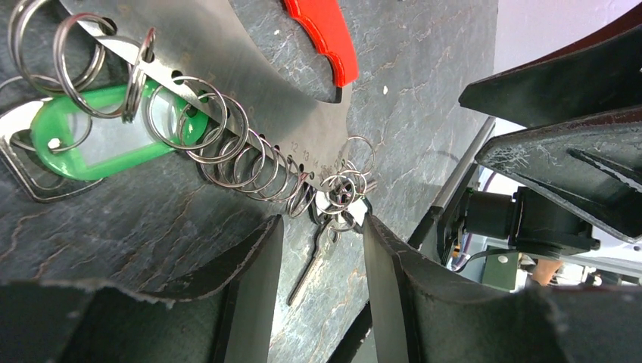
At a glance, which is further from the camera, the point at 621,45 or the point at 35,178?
the point at 621,45

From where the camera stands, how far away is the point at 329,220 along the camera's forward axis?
19.1cm

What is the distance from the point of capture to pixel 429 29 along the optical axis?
28.8 centimetres

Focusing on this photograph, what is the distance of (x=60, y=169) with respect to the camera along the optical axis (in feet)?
0.256

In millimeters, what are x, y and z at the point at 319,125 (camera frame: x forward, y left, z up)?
(170, 4, 30)

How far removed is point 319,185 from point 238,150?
2.55 inches

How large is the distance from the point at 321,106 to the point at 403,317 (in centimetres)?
12.0

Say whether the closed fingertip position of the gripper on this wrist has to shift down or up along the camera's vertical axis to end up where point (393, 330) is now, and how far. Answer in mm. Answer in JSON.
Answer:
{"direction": "down", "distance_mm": 20}

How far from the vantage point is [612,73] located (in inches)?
6.78

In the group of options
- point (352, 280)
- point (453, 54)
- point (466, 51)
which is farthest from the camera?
point (466, 51)

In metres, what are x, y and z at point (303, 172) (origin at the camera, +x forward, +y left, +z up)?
(0.163, 0.011, 0.005)

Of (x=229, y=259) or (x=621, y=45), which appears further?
(x=621, y=45)

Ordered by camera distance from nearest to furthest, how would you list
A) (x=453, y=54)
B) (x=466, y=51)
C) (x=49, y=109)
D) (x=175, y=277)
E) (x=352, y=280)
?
(x=49, y=109), (x=175, y=277), (x=352, y=280), (x=453, y=54), (x=466, y=51)

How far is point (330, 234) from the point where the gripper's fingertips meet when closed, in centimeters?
4.6

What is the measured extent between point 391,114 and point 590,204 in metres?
0.134

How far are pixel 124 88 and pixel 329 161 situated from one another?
111mm

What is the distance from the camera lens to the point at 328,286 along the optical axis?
20.2 centimetres

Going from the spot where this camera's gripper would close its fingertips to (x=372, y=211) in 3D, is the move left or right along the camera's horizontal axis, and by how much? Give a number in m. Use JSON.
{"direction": "right", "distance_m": 0.036}

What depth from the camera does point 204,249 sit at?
0.398 feet

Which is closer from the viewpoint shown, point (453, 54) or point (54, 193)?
point (54, 193)

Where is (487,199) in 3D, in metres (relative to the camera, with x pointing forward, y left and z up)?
(0.445, -0.220, -0.023)

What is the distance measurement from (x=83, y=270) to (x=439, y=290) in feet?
0.305

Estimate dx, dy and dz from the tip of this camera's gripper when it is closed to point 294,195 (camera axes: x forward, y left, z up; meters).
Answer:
(0.012, 0.014, 0.012)

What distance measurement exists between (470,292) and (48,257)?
0.101m

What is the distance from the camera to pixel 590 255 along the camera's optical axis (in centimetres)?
37.7

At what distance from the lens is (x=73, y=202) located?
3.35 inches

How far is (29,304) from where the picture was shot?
0.032 m
